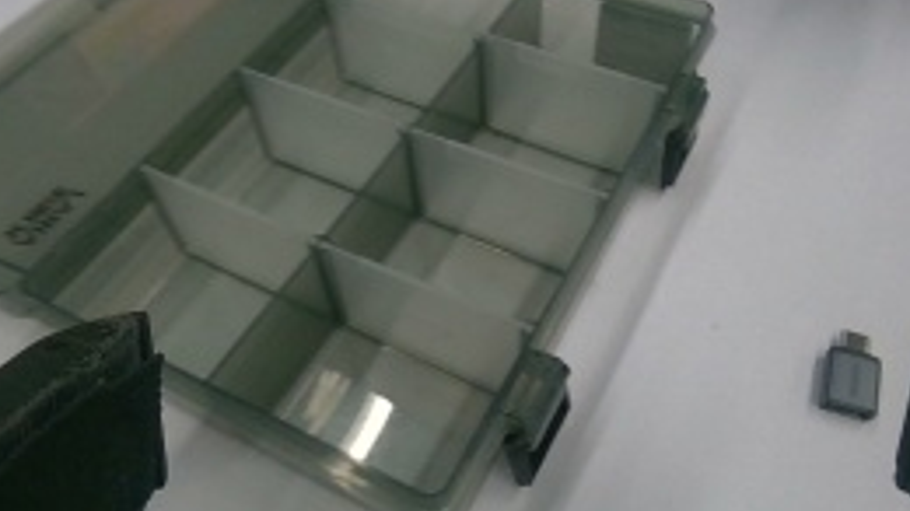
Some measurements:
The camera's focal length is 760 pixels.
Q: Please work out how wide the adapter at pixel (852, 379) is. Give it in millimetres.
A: About 17 millimetres
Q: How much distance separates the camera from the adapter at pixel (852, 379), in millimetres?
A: About 215 millimetres
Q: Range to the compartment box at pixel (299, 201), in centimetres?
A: About 26.7 centimetres
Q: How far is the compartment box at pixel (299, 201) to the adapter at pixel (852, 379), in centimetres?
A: About 18.5 centimetres
